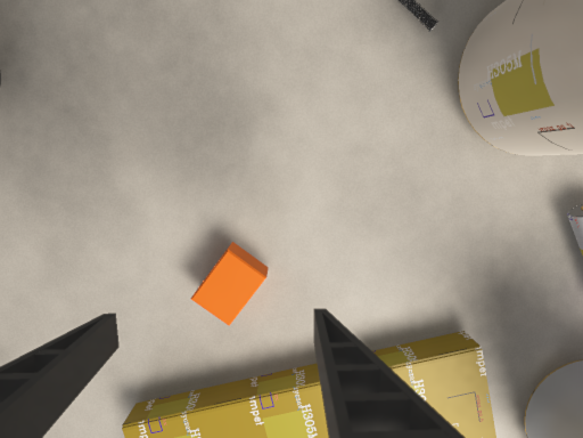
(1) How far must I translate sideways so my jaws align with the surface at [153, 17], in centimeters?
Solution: 3.8 cm left
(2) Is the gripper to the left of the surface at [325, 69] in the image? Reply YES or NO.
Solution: YES
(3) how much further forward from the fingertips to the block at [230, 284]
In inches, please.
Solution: 1.9 in
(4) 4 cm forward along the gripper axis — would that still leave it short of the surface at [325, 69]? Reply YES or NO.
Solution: YES
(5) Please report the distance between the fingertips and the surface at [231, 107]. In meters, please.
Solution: 0.106 m
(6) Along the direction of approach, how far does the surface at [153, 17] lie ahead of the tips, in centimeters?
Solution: 6.9 cm
